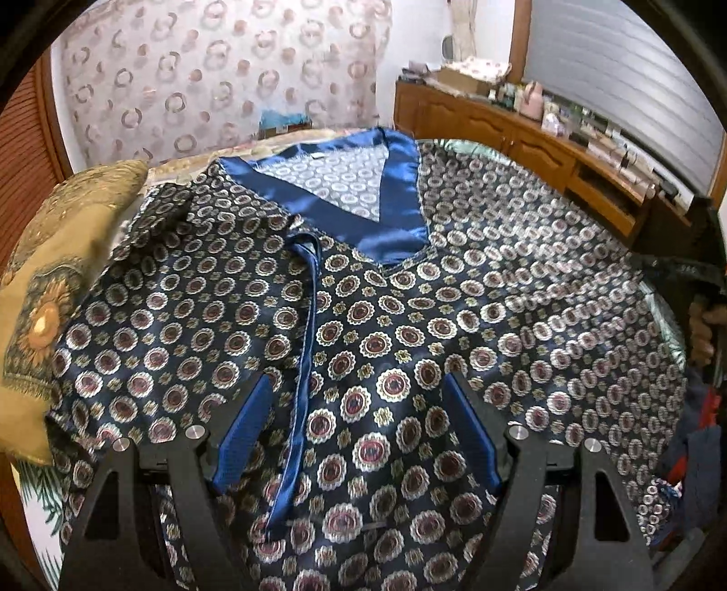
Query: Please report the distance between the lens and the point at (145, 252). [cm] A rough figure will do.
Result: 16 cm
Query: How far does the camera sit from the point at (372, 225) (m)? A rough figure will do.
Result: 0.21 m
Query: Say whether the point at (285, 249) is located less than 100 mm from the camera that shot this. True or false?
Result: false
